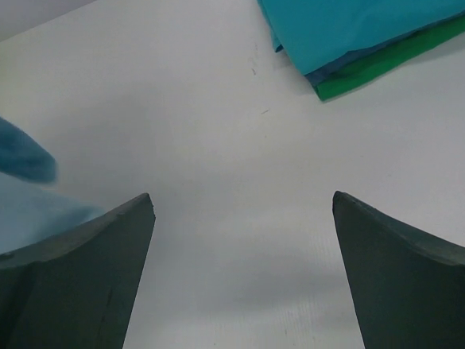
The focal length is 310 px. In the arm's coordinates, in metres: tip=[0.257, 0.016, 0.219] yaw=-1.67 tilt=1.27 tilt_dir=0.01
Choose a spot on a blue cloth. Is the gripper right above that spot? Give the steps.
Blue cloth: at (323, 13)
Going straight down, the gripper lands at: (307, 244)
Error right in the image ~ 0.046 m
Error up in the image ~ 0.222 m
Image right, in the arm's axes = (cos(yaw), sin(yaw)) = (cos(-1.67), sin(-1.67)) = (-0.099, -0.995)
Image up, in the arm's axes = (-sin(yaw), cos(yaw)) = (0.995, -0.099)
Move = error right * image right + error up * image up = 0.046 * (-0.099, -0.995) + 0.222 * (0.995, -0.099) = (0.216, -0.068) m
New position = tip + move = (0.257, 0.016) + (0.216, -0.068) = (0.473, -0.052) m
Distance to move = sqrt(0.216**2 + (-0.068)**2) = 0.226 m
Lined up (within 0.02 m)? 0.226 >= 0.02, so no
